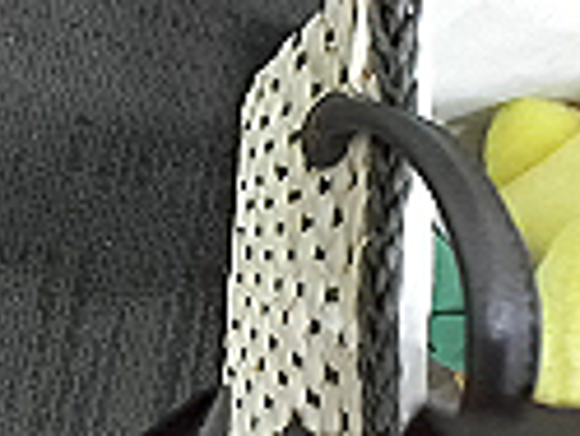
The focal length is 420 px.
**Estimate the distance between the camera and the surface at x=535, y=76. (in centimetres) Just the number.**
23.7

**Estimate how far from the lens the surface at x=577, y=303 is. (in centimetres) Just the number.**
15.6

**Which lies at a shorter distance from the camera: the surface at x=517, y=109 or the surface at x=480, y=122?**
surface at x=517, y=109

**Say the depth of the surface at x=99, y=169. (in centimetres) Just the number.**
25.0

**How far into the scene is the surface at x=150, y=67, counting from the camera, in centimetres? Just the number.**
26.6

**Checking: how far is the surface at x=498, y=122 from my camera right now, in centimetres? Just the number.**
26.8

